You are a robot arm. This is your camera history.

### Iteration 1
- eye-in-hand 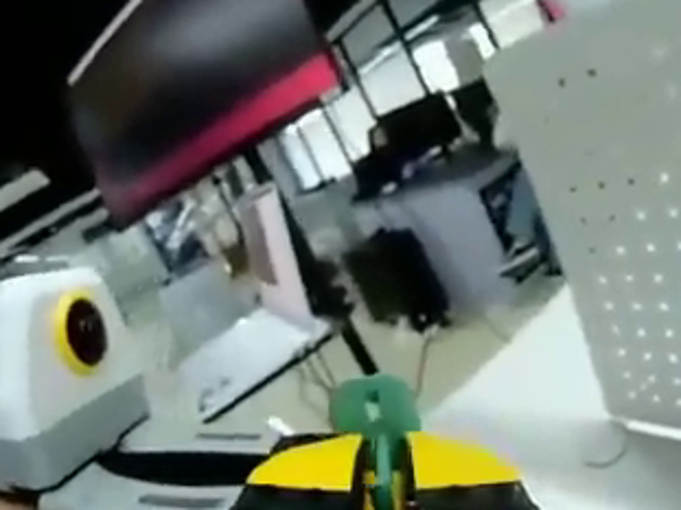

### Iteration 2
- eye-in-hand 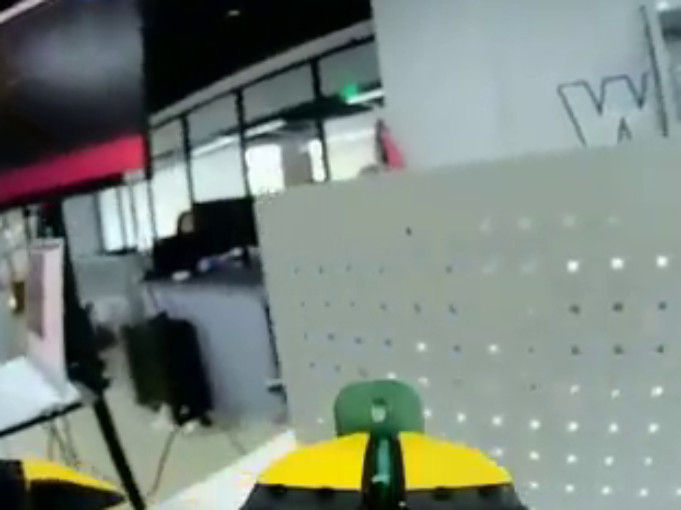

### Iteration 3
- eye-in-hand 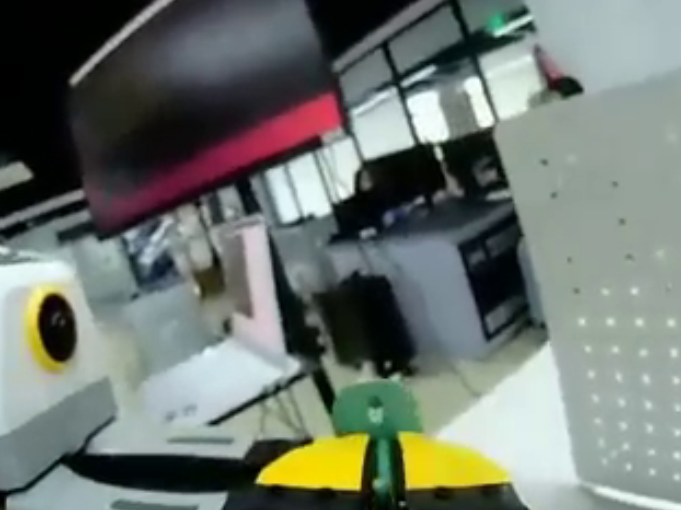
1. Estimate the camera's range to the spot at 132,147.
The depth is 74.8 cm.
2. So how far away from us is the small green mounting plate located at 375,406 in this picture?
That's 12.1 cm.
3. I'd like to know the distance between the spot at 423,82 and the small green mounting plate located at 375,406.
Approximately 460.4 cm.
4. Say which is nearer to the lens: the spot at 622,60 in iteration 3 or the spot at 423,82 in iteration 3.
The nearer one is the spot at 622,60 in iteration 3.
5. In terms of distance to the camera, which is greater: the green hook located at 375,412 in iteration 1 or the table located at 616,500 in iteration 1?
That would be the table.
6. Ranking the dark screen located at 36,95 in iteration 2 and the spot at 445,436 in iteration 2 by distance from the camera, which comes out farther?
The dark screen located at 36,95 in iteration 2 is deeper.
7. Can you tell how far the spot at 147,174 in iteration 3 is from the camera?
Roughly 74.7 cm from the viewpoint.
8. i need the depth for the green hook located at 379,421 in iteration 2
Depth: 12.5 cm.
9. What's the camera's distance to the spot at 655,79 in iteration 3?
Approximately 21.5 cm.
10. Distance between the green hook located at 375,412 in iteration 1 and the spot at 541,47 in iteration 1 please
Just about 26.3 cm.
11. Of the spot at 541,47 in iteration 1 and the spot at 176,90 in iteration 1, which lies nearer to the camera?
The spot at 541,47 in iteration 1.
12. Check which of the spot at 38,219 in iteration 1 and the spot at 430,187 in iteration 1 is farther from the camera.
the spot at 38,219 in iteration 1
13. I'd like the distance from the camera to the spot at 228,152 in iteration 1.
Looks like 68.4 cm.
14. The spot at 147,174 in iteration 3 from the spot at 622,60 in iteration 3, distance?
About 253.5 cm.
